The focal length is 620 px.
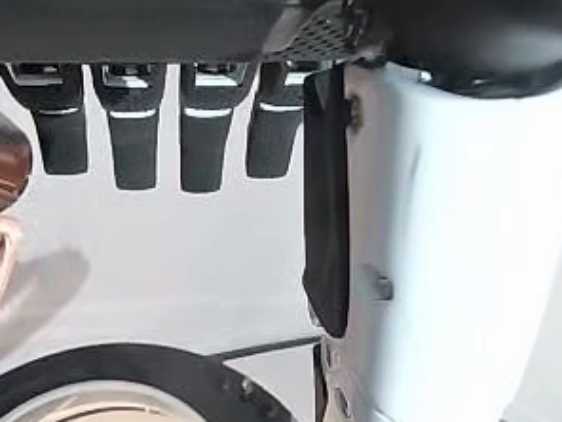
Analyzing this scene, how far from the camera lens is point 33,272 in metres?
0.895

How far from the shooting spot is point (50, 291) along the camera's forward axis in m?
0.932

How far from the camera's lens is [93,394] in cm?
52.7

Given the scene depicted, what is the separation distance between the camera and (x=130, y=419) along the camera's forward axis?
524mm

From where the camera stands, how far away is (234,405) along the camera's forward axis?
1.833 ft

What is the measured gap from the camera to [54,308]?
95.3 cm

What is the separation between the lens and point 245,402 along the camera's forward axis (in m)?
0.564

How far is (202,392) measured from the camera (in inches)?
22.21

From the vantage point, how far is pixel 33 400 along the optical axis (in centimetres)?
51.0
